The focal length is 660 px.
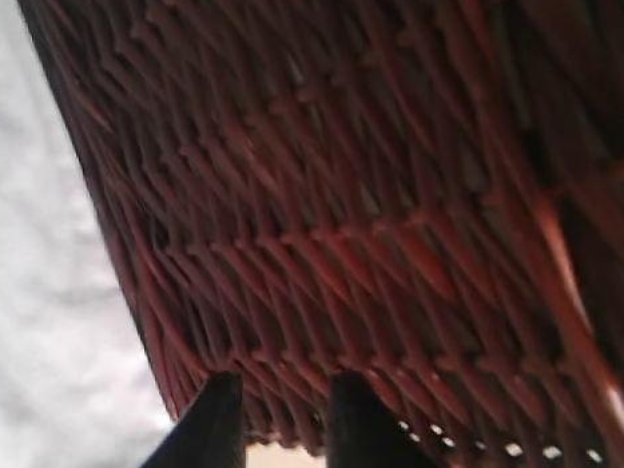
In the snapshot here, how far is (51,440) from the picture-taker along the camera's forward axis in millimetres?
259

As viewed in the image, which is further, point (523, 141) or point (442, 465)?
point (442, 465)

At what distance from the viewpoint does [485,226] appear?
0.150m

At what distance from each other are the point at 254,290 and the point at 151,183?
5.9cm

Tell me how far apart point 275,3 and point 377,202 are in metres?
0.057

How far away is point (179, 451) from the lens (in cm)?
8.7

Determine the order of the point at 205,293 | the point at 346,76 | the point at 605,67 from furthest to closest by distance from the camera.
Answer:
the point at 205,293
the point at 346,76
the point at 605,67

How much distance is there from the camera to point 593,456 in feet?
0.543

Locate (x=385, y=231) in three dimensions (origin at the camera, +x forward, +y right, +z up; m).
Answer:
(0.173, 0.019, 0.001)

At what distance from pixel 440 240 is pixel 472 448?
0.227ft

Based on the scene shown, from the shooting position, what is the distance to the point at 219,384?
10.8 cm

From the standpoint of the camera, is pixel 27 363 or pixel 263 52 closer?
pixel 263 52

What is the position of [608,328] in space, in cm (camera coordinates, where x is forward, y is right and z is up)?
(14.3, 6.2, -2.0)

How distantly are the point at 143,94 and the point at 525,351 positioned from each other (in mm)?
150

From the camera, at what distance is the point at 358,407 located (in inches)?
3.97

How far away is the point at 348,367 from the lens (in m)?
0.209

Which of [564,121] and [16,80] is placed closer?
[564,121]

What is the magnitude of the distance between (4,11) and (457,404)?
0.771 feet

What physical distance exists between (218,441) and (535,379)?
0.101 m

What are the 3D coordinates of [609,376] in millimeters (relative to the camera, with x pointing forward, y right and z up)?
(147, 65, -31)

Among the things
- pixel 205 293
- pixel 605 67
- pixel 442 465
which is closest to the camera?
pixel 605 67

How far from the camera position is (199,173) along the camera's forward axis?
0.223m

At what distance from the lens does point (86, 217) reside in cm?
28.7
